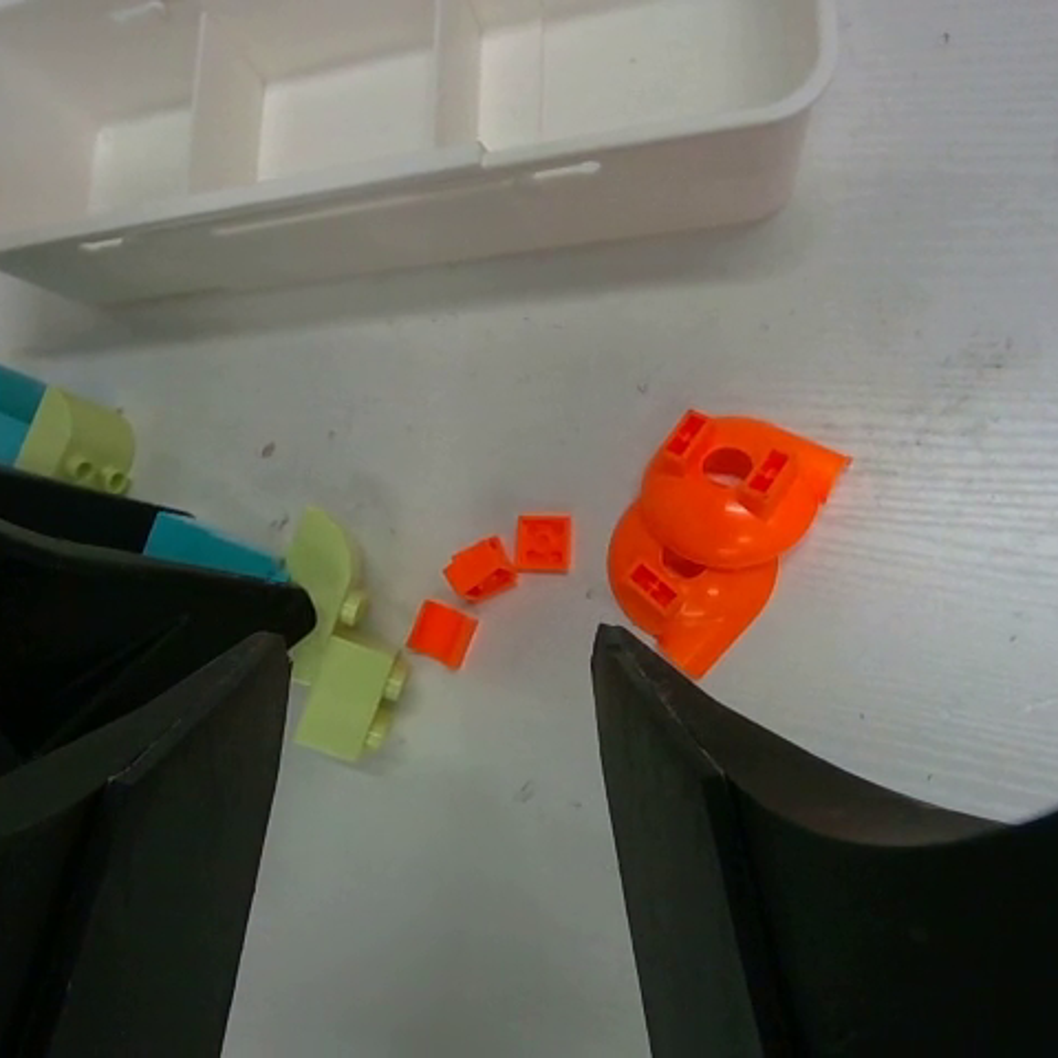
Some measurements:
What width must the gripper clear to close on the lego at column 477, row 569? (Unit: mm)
19 mm.

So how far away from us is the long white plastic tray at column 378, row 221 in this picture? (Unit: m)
0.256 m.

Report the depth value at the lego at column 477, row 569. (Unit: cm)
25.4 cm.

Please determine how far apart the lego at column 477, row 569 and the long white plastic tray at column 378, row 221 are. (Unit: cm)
10.6 cm.

